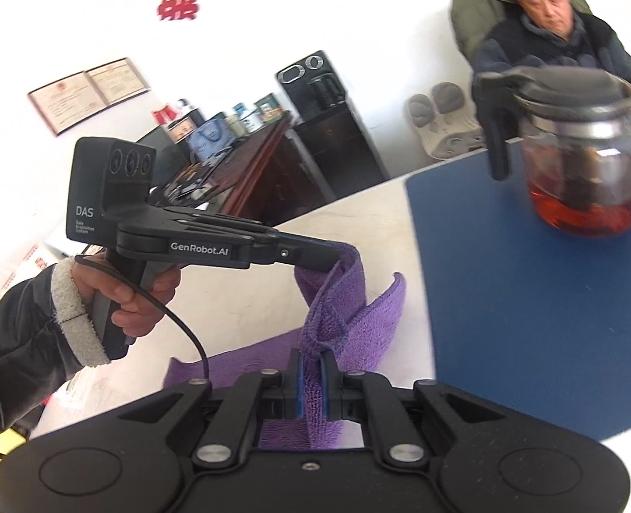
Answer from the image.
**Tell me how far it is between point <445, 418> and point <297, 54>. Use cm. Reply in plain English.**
The Euclidean distance from point <445, 418> to point <297, 54> measures 174.8 cm.

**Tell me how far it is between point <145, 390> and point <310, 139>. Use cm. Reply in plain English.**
The Euclidean distance from point <145, 390> to point <310, 139> measures 135.7 cm.

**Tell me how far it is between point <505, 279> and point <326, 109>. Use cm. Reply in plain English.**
The Euclidean distance from point <505, 279> to point <326, 109> measures 138.4 cm.

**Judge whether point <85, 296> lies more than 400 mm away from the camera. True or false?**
false

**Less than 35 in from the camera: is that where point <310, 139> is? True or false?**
false

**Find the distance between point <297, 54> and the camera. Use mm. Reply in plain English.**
The distance between the lens and point <297, 54> is 1442 mm.

